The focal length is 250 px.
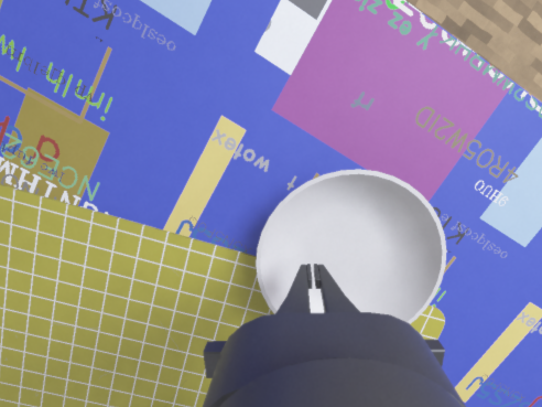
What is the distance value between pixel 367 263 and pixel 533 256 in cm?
14.4

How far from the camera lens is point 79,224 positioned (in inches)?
8.43

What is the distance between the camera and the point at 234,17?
174mm

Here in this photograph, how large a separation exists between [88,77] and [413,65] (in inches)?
9.02

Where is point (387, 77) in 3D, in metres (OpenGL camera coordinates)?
(0.084, 0.090, -0.172)

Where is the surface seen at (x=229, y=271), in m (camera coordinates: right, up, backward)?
(-0.032, -0.057, -0.213)

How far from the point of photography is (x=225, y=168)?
19.7cm

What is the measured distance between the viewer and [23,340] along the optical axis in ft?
0.80

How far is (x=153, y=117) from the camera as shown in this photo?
0.19 m

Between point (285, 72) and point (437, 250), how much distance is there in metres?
0.17

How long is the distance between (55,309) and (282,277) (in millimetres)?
195

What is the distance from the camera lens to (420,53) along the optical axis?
16.7 cm

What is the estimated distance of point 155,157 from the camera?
200 mm

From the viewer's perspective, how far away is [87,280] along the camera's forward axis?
225 mm
